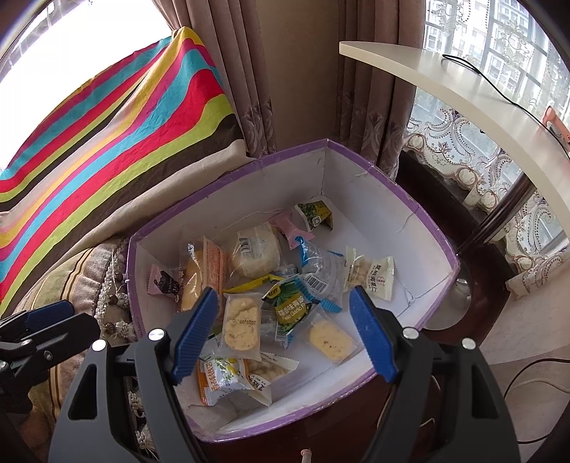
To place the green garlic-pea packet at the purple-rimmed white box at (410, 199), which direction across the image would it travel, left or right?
right
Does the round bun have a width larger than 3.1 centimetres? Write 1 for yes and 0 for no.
1
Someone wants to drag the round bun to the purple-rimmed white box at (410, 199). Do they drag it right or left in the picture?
right
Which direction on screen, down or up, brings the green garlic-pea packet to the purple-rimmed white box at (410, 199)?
up
